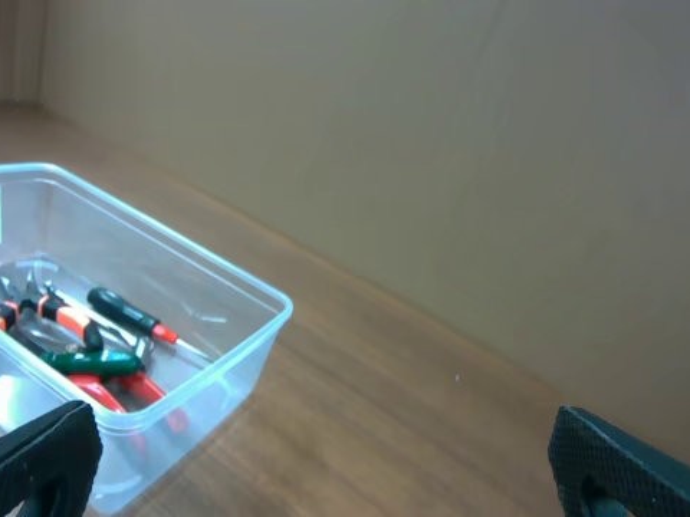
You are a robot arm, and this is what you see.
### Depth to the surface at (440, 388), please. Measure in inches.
Looks like 20.5 in.

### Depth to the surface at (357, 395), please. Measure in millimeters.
Close to 464 mm.

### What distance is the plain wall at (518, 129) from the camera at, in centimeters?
55.6 cm.

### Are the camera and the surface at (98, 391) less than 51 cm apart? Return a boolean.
True

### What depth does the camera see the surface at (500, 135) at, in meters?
Around 0.566 m.

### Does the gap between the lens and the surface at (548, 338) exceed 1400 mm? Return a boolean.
False

